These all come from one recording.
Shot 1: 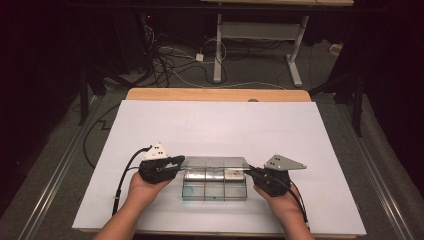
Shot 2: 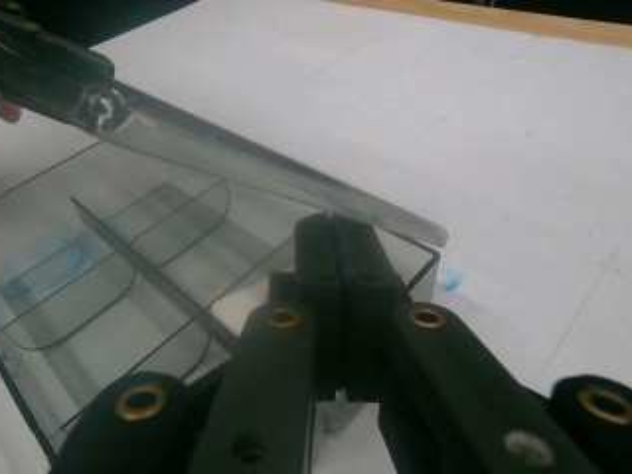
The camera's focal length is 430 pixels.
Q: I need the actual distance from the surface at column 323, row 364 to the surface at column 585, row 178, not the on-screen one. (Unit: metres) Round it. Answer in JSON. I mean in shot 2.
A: {"estimate_m": 0.22}
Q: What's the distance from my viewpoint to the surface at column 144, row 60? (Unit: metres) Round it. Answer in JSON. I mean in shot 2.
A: {"estimate_m": 0.41}
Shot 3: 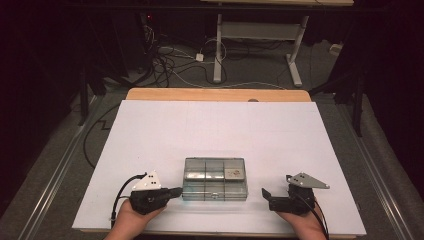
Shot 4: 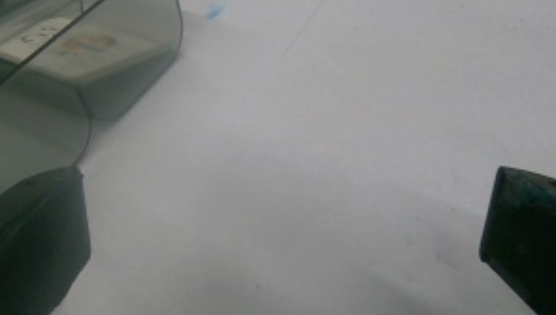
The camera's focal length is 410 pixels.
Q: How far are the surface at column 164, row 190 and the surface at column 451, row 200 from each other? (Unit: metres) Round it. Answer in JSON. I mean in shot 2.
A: {"estimate_m": 0.17}
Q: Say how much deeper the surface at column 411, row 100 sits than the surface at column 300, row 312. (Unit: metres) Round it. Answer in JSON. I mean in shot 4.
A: {"estimate_m": 0.05}
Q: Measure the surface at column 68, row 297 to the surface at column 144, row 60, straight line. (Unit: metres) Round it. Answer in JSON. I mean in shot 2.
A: {"estimate_m": 0.29}
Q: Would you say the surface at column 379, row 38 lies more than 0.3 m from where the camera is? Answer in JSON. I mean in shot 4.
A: {"estimate": false}
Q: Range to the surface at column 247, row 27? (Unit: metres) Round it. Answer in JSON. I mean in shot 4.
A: {"estimate_m": 0.19}
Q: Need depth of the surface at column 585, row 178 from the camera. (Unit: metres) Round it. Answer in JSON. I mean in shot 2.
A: {"estimate_m": 0.23}
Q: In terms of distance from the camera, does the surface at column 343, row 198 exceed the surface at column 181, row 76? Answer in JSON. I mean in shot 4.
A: {"estimate": false}
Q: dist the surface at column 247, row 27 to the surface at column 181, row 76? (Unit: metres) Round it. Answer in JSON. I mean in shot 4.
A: {"estimate_m": 0.04}
